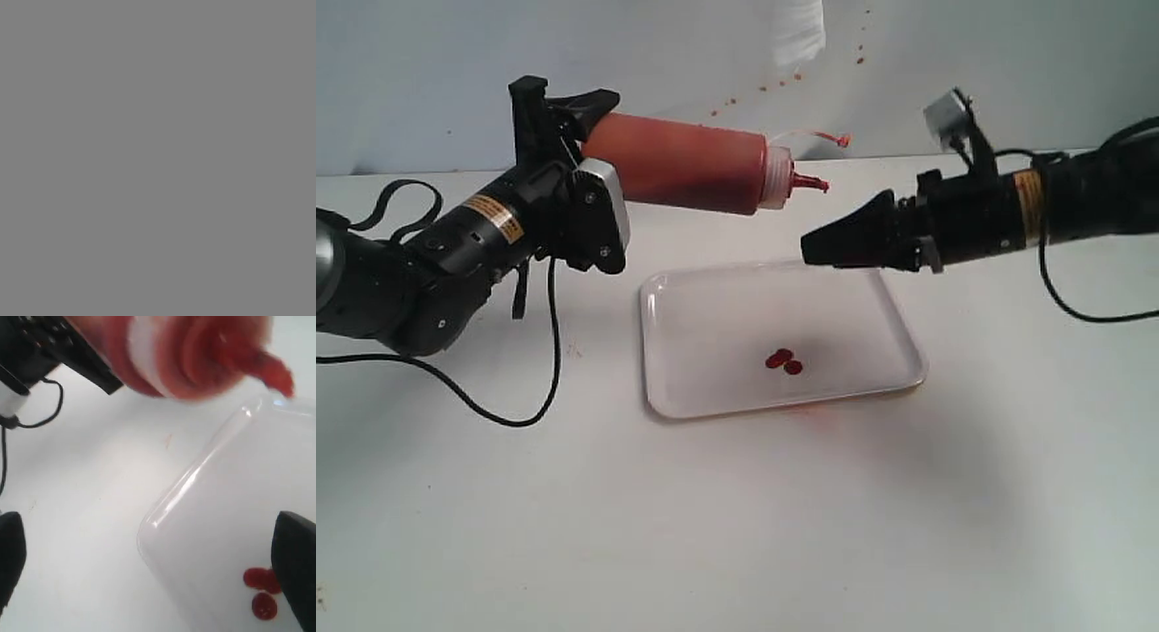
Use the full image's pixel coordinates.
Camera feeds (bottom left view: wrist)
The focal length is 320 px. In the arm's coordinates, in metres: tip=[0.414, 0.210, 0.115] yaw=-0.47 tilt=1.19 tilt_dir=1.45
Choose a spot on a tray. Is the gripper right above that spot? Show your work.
Tray: pixel (222, 487)
Spot straight below the gripper: (286, 629)
Gap right in the picture ~ -0.024 m
Gap up in the picture ~ 0.120 m
Picture right, in the arm's axes = (cos(yaw), sin(yaw)) = (cos(-0.47), sin(-0.47)) = (0.892, -0.453)
Picture up, in the arm's axes = (-sin(yaw), cos(yaw)) = (0.453, 0.892)
Move = gap right * picture right + gap up * picture up = -0.024 * (0.892, -0.453) + 0.120 * (0.453, 0.892) = (0.033, 0.118) m
New position = tip + move = (0.414, 0.210) + (0.033, 0.118) = (0.447, 0.328) m
Length of the move = sqrt(0.033**2 + 0.118**2) = 0.123 m
Lined up (within 0.02 m)? 0.123 >= 0.02, so no
